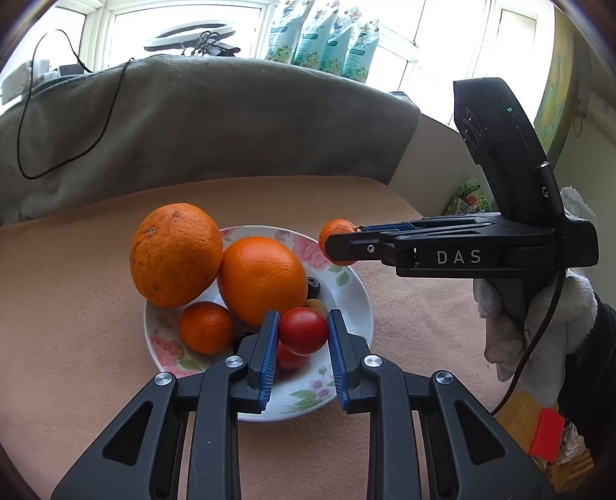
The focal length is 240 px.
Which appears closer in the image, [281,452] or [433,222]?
[281,452]

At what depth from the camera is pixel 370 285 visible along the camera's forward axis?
0.812ft

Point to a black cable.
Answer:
(18, 147)

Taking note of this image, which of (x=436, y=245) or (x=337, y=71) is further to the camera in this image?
(x=337, y=71)

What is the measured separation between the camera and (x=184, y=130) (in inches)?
9.04

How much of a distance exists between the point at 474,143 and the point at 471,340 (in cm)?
21.9

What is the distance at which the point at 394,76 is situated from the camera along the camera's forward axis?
3.307 feet

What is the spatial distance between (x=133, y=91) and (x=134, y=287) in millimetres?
221

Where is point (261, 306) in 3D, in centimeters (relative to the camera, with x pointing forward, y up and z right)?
(14.9, -3.3, -2.7)

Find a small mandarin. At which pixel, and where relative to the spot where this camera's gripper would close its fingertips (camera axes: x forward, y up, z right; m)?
(206, 327), offset (0.011, -0.012, -0.063)

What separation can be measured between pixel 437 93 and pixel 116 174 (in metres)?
1.81

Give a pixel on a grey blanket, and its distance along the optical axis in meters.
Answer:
(193,135), 0.240 meters

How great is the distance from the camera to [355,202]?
372 mm

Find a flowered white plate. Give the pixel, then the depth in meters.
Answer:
(349, 308), 0.194 meters

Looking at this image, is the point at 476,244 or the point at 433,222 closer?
the point at 476,244

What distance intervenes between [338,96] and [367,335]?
0.32m

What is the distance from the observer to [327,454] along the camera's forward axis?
4.72 inches

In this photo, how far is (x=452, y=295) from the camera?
0.859 ft

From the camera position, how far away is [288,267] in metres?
0.16

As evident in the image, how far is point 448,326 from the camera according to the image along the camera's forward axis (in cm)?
22.4

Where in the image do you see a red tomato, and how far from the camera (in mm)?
(303, 332), 109 mm

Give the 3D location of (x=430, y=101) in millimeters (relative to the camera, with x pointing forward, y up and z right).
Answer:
(1193, 1061, 869)
